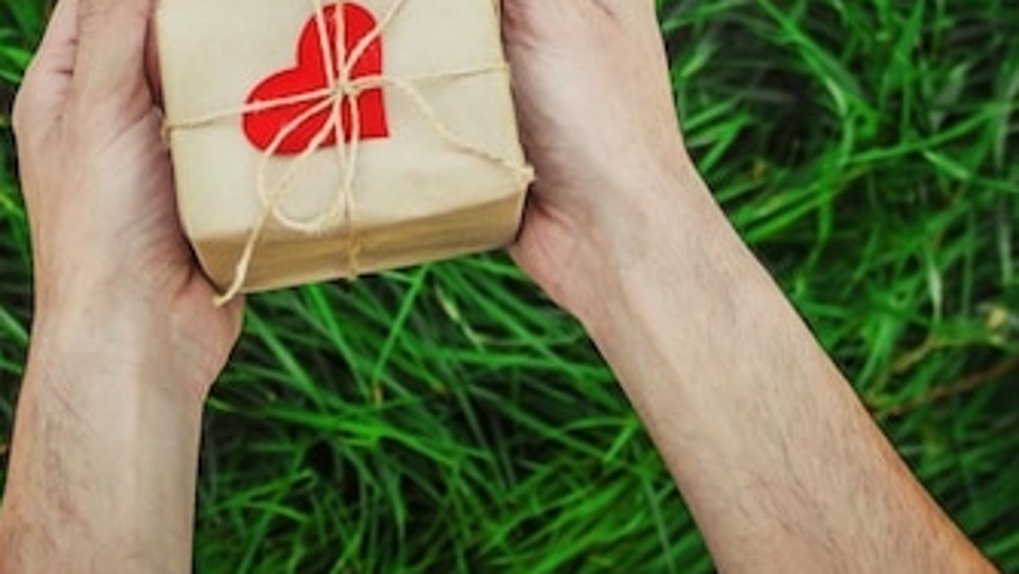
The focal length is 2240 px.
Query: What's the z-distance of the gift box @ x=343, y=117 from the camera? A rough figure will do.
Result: 77 centimetres
